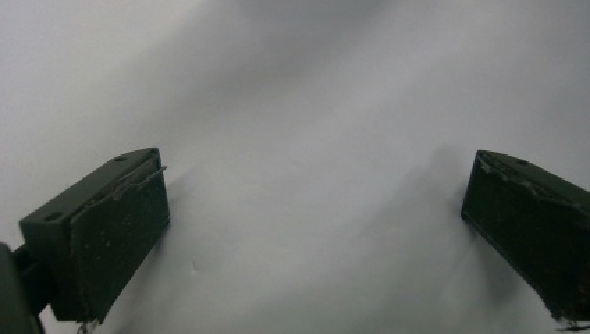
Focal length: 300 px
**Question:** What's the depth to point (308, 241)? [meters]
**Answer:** 0.094 m

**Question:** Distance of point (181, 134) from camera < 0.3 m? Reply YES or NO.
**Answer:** YES

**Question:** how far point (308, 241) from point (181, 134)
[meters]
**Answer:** 0.058 m

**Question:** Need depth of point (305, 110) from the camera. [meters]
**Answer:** 0.112 m

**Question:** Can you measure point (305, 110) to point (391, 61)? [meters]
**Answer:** 0.043 m

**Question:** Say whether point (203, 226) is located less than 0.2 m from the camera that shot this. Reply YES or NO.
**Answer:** YES

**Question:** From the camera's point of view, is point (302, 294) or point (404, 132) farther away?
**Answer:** Point (404, 132)

